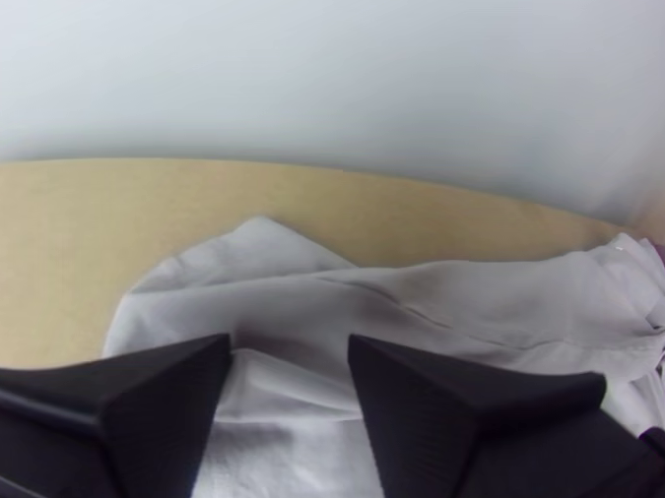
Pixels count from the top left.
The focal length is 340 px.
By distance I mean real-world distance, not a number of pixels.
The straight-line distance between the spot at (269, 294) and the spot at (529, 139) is 0.439 metres.
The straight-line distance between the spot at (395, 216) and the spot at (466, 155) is 0.233 metres.
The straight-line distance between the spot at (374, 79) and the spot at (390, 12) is 0.073 metres.
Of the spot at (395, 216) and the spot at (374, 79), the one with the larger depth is the spot at (374, 79).
